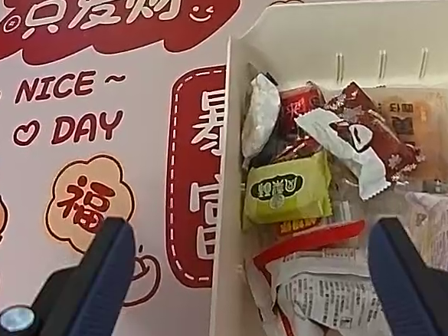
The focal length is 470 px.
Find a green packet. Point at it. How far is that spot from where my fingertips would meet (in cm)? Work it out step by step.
Where the fingertips would meet: at (254, 232), depth ≈ 12.9 cm
Green packet: at (289, 189), depth ≈ 29.6 cm
Forward = object depth − fingertip depth = 29.6 − 12.9 = 16.7 cm
Right of the fingertips ≈ 2.4 cm
Down from the fingertips ≈ 1.9 cm
Distance = √(forward² + right² + down²) = √(16.7² + 2.4² + 1.9²) = 17.0 cm
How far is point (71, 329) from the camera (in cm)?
7.8
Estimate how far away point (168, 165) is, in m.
0.38
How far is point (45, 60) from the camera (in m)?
0.48
